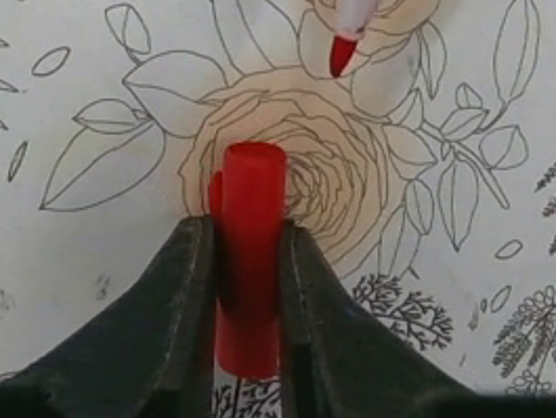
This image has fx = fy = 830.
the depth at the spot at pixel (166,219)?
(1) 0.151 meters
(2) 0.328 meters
1
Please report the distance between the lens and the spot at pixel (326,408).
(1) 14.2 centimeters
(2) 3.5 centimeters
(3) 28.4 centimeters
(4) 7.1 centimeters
4
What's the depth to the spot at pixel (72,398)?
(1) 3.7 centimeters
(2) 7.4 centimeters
2
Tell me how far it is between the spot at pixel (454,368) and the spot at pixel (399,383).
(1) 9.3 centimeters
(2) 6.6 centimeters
1
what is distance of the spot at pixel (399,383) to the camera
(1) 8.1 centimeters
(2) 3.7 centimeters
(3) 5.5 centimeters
1
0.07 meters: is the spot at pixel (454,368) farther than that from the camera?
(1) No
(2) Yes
2
